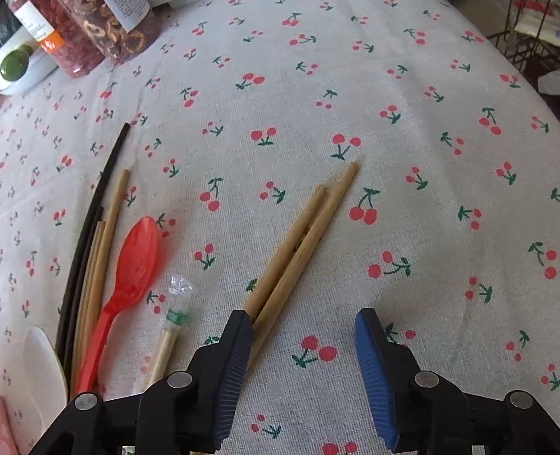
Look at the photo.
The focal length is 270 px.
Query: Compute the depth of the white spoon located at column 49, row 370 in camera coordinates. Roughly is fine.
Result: 6 in
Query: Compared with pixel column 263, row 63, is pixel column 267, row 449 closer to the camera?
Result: yes
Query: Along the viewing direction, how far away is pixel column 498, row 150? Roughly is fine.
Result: 5 in
